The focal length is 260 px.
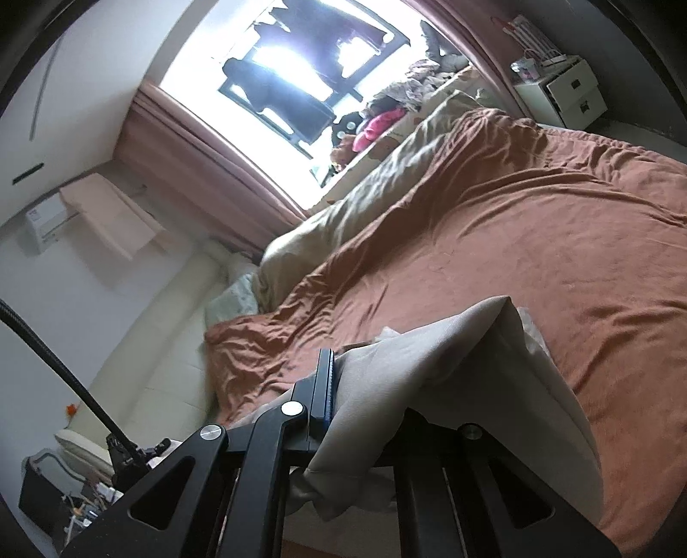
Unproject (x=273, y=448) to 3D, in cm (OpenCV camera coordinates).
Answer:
(-1.9, 4.4, 6.2)

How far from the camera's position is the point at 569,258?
282mm

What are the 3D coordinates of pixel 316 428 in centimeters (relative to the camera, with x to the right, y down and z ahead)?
(-0.8, 4.5, 7.6)

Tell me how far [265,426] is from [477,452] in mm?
63

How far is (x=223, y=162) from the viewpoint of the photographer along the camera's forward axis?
43.53 inches

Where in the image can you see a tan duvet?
[369,189]

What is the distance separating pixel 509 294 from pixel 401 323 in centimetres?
23.2

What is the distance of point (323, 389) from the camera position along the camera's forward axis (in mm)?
93

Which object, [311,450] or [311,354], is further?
[311,354]

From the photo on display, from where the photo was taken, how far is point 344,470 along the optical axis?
6.8cm

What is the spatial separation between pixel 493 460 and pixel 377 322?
0.547m

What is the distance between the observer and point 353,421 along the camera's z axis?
0.072 meters

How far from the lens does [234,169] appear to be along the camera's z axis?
3.693 ft

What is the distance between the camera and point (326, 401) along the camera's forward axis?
8.7 centimetres

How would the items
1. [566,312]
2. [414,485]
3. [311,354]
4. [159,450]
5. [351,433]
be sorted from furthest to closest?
[311,354]
[159,450]
[566,312]
[351,433]
[414,485]

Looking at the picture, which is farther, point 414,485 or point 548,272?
point 548,272

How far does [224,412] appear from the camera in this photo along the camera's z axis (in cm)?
88.9

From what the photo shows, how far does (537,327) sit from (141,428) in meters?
1.306
